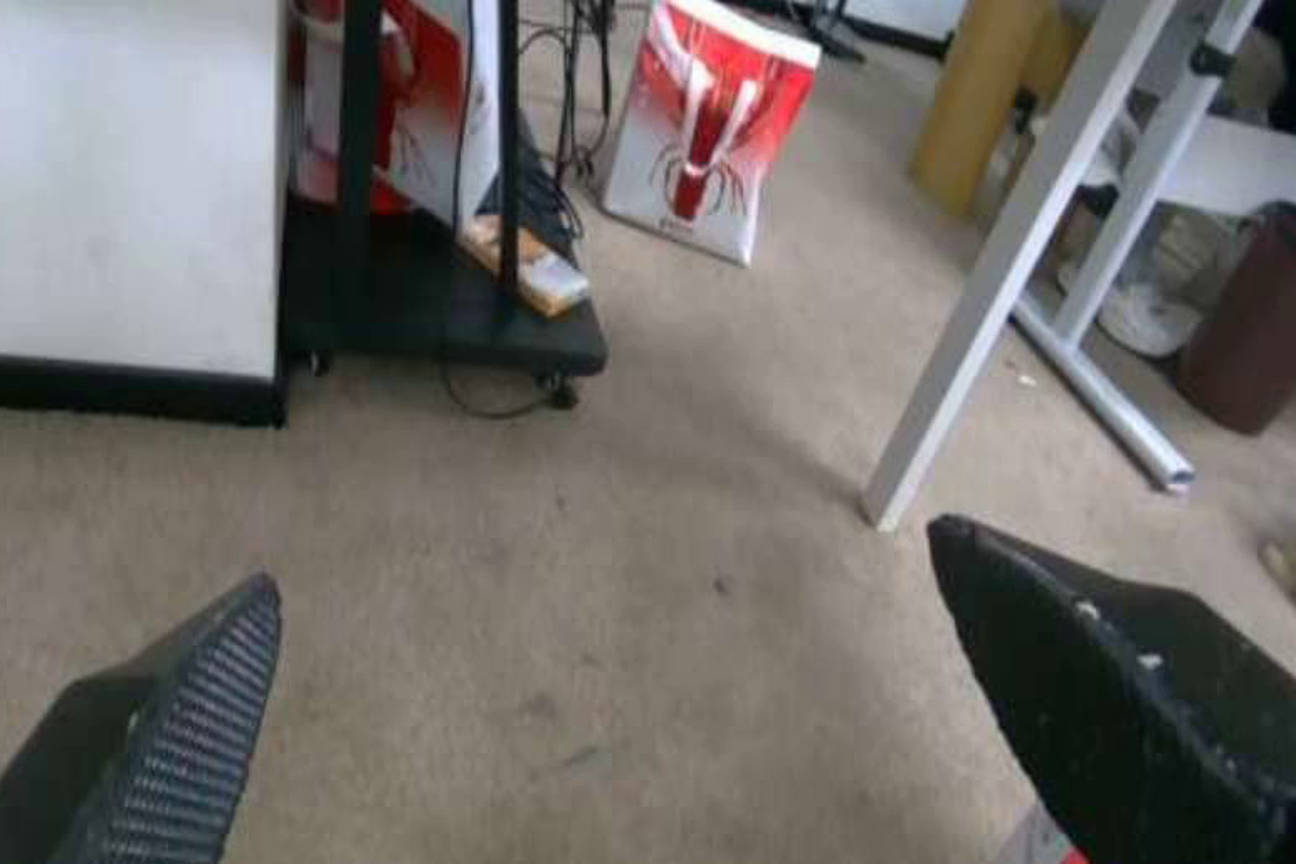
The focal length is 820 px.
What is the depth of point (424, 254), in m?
1.111
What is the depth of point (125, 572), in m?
0.772
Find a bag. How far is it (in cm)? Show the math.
Position in the image: (718, 88)
Edge pixels: (628, 94), (779, 147)
Size in pixels = sqrt((779 - 628)**2 + (147 - 94)**2) = 160 px
Real size ~ 26.8 cm
Depth = focal length * real size / size in pixels = 820 * 26.8 / 160 = 137.3 cm
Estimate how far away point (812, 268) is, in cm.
159.0
